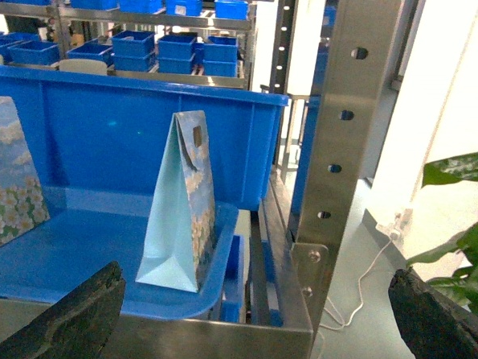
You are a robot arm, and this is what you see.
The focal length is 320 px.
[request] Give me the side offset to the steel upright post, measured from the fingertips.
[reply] 9.7 centimeters right.
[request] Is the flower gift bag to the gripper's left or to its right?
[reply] Left.
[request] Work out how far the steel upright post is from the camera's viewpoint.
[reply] Around 28.8 centimeters.
